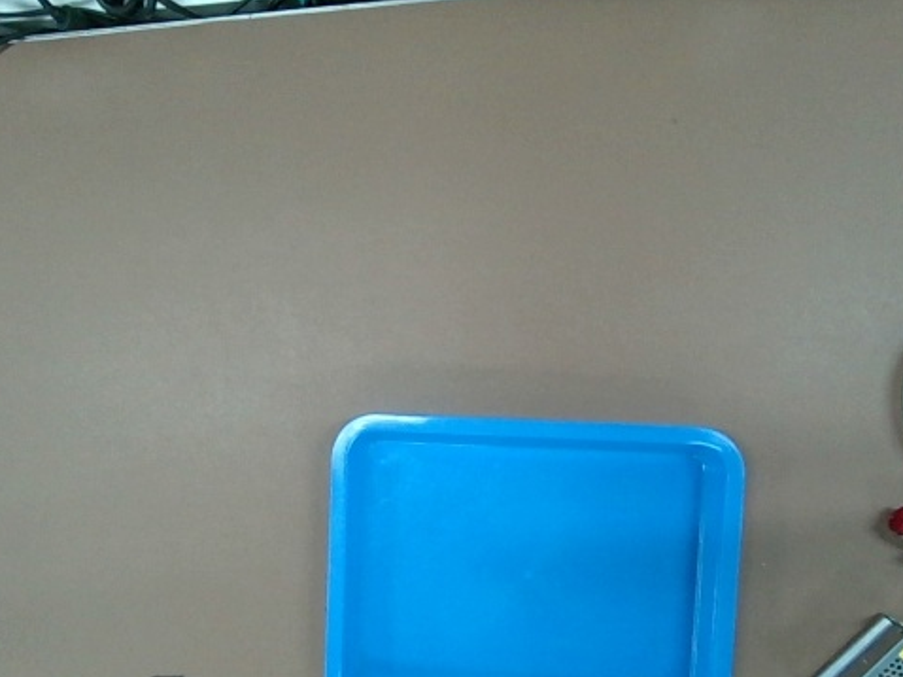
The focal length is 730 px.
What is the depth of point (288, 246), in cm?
62.3
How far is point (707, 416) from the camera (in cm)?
61.5
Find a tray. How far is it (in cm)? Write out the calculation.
Location: (522, 568)
Opposite edges: (329, 573), (735, 587)
Size in the image = √((735 - 329)² + (587 - 573)²) = 406 px
Actual size ≈ 33.3 cm
Depth = focal length × actual size / size in the image = 730 × 33.3 / 406 = 59.9 cm
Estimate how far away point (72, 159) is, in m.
0.628
